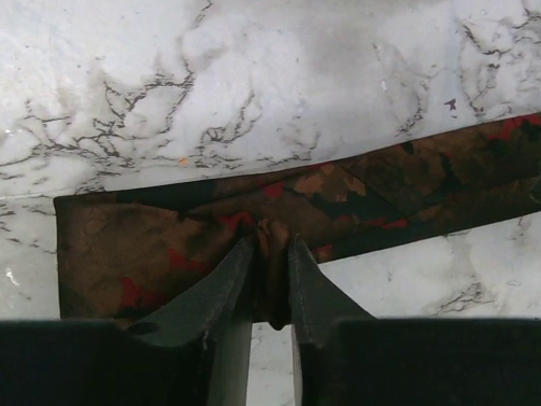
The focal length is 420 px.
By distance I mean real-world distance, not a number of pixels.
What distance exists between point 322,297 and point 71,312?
0.087 m

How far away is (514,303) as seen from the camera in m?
0.226

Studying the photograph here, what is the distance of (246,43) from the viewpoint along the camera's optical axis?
0.521 ft

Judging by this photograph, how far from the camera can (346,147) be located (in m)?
0.179

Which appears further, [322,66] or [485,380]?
[322,66]

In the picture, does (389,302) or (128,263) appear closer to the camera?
(128,263)

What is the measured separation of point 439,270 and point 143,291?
5.59 inches

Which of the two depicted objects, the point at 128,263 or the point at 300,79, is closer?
the point at 128,263

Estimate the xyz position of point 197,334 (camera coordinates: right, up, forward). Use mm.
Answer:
(-12, -22, 71)

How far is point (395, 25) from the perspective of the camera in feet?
0.581

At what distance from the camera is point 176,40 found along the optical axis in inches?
5.94

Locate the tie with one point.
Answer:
(396, 185)

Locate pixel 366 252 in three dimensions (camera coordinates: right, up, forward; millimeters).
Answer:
(44, -22, 190)

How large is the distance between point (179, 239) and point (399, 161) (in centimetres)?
9.4

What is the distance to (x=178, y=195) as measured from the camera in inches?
6.14

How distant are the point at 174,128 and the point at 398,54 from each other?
10.1cm

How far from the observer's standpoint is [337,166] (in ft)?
0.539

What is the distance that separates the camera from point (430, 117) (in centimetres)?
19.0
